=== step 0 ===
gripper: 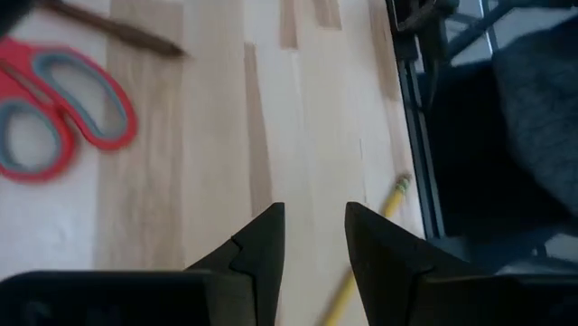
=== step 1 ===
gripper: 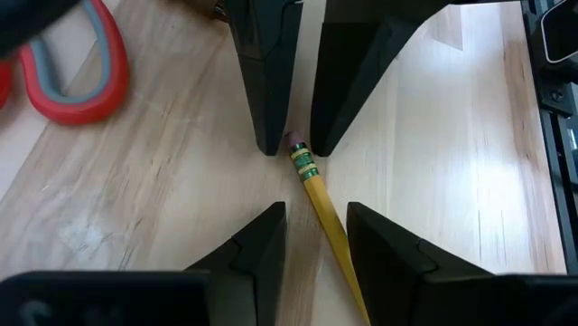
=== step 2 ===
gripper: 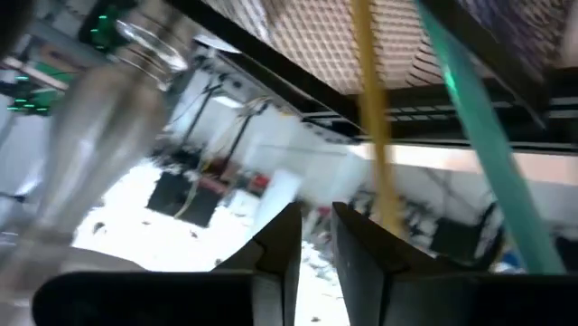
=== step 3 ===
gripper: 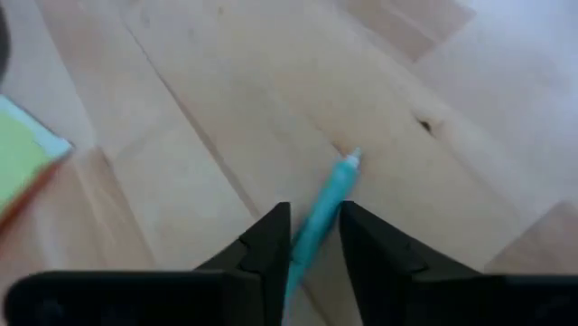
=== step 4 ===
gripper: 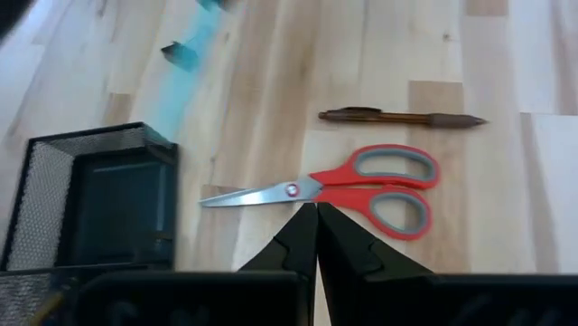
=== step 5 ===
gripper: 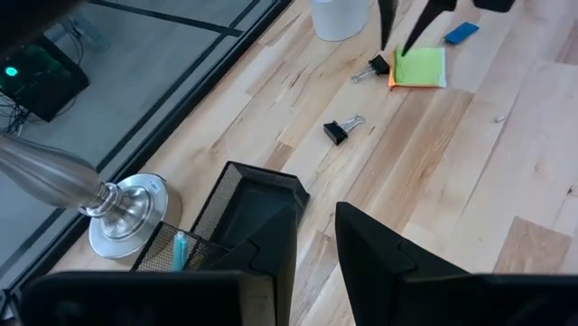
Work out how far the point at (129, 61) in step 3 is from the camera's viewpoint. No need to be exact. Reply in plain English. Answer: Somewhere near 121 mm.
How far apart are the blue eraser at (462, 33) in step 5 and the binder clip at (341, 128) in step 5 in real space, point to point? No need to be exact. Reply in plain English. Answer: Roughly 245 mm.
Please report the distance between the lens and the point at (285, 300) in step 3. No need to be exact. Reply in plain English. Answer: 82 mm or so.
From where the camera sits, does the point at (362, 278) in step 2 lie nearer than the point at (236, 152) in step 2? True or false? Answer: True
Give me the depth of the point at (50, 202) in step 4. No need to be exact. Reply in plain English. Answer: 245 mm, roughly.
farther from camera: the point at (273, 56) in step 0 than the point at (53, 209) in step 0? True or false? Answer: True
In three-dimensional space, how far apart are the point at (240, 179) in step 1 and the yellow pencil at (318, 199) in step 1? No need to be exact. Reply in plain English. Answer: Around 31 mm, point to point.
